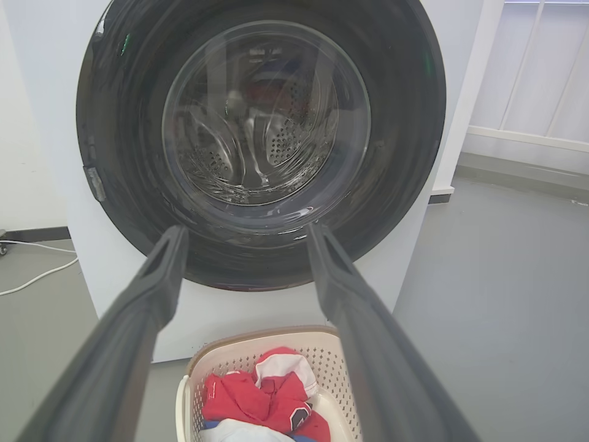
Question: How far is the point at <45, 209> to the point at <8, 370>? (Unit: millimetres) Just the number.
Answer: 542

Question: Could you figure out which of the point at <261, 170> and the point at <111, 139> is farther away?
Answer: point at <261, 170>

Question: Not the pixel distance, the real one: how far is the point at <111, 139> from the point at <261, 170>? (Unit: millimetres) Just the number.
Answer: 232

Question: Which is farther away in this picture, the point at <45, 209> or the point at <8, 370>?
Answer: point at <45, 209>

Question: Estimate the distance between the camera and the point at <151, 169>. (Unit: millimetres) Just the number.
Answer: 401

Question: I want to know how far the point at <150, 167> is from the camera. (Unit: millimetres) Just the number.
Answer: 399

